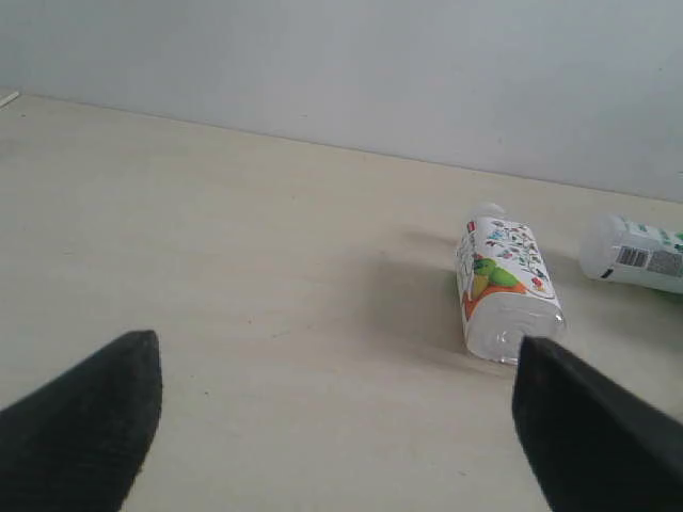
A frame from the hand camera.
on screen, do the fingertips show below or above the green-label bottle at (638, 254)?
below
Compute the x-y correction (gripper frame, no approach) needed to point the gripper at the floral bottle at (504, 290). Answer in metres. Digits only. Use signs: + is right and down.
(+0.111, +0.093)
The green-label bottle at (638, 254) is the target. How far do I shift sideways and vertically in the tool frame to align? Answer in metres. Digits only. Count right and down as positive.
(+0.266, +0.113)
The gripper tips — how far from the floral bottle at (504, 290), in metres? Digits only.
0.267
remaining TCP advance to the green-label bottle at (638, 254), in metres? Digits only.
0.337
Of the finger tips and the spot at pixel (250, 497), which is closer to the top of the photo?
the finger tips
